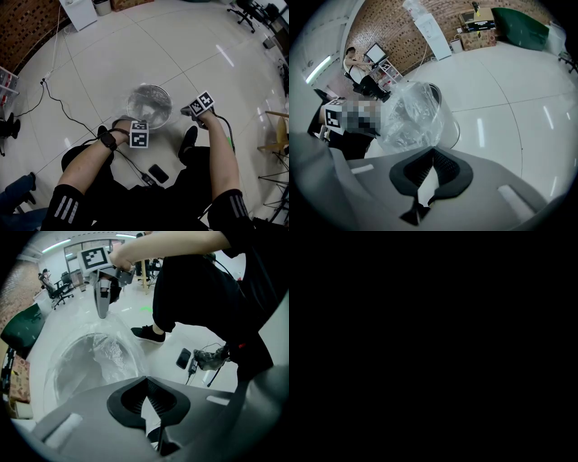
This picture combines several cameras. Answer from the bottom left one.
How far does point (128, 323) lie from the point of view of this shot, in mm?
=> 640 millimeters
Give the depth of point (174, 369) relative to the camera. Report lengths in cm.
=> 44.0 centimeters
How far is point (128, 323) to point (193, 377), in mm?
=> 720 millimeters
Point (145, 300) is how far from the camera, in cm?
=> 95.4 centimeters
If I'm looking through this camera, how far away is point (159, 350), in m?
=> 0.508 meters
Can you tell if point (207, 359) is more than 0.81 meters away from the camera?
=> no
